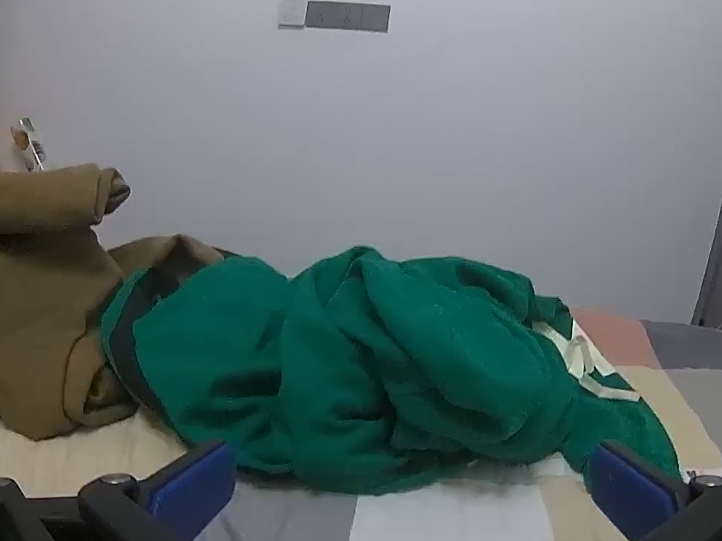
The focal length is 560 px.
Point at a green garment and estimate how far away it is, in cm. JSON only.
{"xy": [368, 371], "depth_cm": 48.3}
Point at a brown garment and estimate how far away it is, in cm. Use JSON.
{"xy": [41, 279], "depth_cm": 51.3}
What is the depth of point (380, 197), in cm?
174.8
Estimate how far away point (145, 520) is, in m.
0.08
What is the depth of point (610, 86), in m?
1.60
